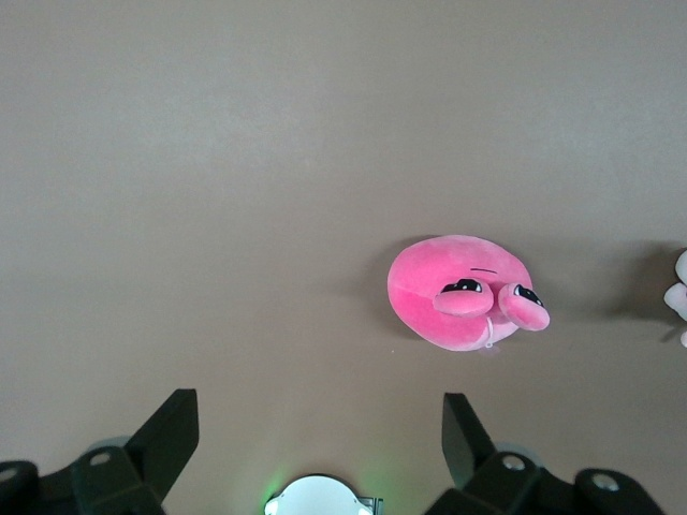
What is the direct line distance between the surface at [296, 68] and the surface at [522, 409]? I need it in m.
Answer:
0.632
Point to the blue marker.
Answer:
Blue marker not visible.
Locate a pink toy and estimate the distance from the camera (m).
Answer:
[456, 289], 0.465 m
